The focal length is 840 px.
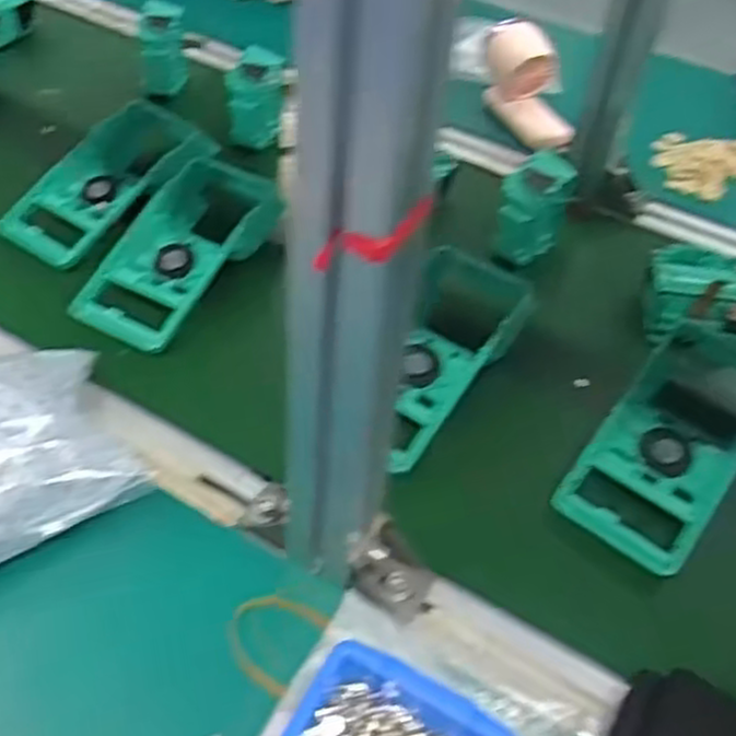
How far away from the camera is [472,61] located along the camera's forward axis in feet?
2.873

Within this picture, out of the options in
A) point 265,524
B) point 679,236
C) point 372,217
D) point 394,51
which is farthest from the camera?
point 679,236

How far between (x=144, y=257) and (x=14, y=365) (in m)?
0.148

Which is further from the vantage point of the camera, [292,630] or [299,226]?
[292,630]

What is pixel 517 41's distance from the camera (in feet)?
2.608

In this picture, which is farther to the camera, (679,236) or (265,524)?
(679,236)

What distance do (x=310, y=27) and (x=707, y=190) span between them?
24.12 inches

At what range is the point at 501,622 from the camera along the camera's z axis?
0.494 metres

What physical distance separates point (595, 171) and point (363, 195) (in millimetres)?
501

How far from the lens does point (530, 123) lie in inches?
31.69

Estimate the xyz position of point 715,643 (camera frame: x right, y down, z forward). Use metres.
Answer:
(0.221, 0.174, 0.554)

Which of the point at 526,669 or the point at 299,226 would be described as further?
the point at 526,669

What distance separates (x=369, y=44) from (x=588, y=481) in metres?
0.380

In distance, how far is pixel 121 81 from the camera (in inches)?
33.87

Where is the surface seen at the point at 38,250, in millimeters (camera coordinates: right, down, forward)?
(-263, -94, 658)

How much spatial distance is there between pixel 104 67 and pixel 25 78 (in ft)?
0.268

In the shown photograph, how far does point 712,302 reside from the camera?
25.78 inches

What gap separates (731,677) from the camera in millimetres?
543

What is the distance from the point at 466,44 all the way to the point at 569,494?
1.794 feet

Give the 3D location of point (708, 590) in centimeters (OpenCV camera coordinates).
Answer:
(22.2, 14.4, 56.9)

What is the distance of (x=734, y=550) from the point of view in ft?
1.868

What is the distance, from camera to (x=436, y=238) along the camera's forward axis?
74.0 cm

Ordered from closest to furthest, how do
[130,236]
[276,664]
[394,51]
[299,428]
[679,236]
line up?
[394,51] → [299,428] → [276,664] → [130,236] → [679,236]
